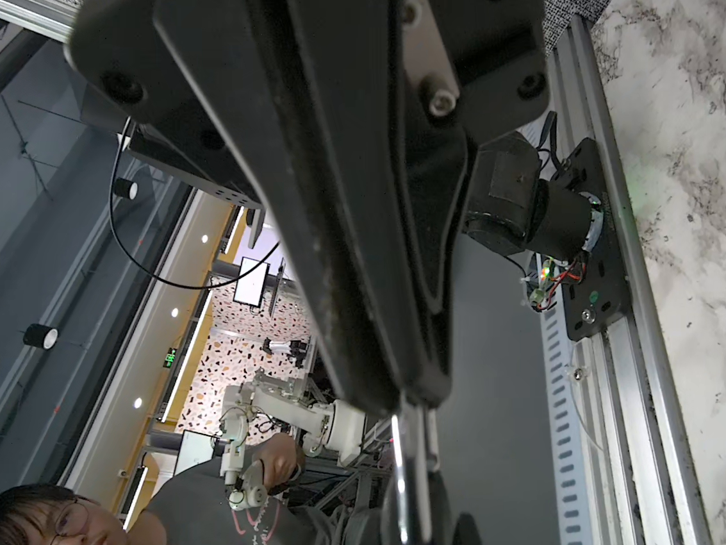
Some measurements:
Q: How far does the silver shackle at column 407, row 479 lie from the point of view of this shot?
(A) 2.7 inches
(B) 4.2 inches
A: A
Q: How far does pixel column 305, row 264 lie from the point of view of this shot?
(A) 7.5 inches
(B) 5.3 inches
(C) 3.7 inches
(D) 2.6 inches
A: D
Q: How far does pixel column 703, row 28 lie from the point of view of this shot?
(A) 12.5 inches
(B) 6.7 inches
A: A
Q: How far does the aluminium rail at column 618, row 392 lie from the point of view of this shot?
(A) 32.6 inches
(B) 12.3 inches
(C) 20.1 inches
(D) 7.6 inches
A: B
